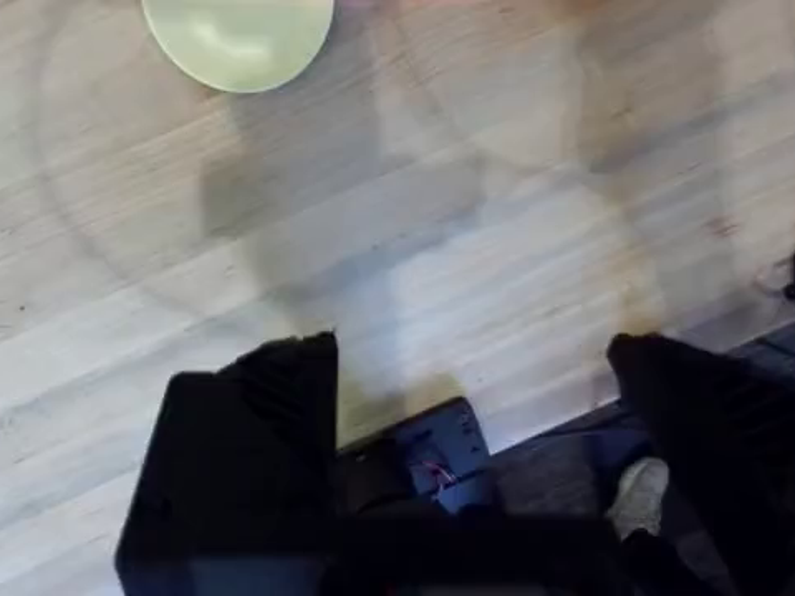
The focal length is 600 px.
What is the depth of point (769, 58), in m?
0.437
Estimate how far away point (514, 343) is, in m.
0.492
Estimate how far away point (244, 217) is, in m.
0.420
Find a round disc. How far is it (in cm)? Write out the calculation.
Location: (239, 37)
Edge pixels: (159, 47), (322, 47)
Apparent size = 322 - 159 = 163 px
True size ≈ 10.0 cm
Distance = focal length × true size / apparent size = 600 × 10.0 / 163 = 36.8 cm
